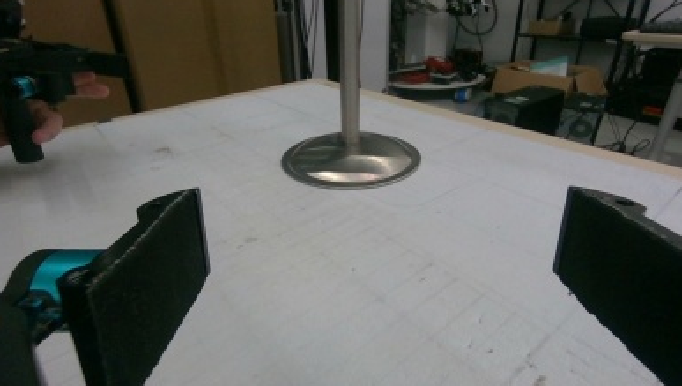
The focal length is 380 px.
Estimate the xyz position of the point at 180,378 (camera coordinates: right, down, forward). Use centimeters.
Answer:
(-7.6, 8.8, 18.1)

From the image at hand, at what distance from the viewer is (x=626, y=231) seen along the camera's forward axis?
2.92 inches

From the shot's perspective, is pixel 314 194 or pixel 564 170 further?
pixel 564 170

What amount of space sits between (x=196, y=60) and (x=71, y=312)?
1525 millimetres

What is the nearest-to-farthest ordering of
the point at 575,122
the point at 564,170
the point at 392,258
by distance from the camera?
the point at 392,258 → the point at 564,170 → the point at 575,122

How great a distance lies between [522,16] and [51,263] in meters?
3.678

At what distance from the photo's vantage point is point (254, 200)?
13.32 inches

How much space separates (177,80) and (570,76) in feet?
7.040

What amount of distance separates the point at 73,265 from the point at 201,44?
1518 mm

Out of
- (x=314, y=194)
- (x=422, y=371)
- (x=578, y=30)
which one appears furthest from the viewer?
(x=578, y=30)

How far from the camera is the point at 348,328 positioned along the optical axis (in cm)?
20.5

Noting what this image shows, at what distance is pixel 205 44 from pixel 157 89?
0.786ft

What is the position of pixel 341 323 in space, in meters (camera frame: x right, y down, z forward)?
(0.000, 0.071, 0.209)

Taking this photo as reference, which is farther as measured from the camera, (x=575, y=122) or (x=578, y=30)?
(x=578, y=30)

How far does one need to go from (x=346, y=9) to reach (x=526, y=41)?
10.966ft

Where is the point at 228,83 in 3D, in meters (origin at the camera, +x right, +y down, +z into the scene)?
(-0.444, -0.431, 1.500)

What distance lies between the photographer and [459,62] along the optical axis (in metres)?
3.173

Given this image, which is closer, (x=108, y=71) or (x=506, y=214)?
(x=506, y=214)

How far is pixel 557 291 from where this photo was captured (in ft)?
0.734

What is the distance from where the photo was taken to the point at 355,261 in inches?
10.08

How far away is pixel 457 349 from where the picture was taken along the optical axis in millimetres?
190

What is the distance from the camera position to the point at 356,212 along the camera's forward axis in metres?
0.312

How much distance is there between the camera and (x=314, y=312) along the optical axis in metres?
0.215
